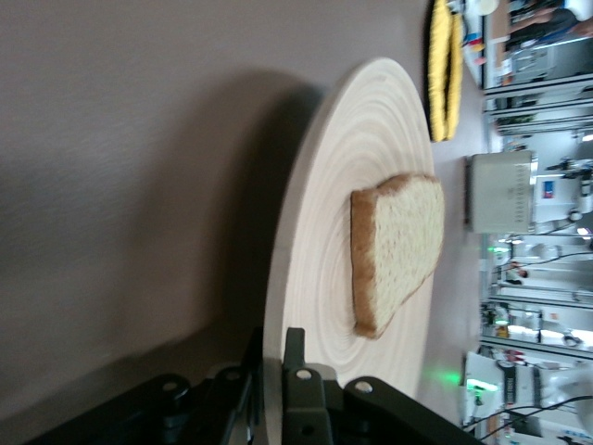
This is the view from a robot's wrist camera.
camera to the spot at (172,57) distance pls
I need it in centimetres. 14.4
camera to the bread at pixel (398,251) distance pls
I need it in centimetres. 29.3
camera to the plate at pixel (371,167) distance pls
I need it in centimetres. 26.7
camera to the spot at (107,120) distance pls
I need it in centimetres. 12.1
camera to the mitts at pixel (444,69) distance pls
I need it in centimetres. 61.8
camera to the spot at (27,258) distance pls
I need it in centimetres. 10.1
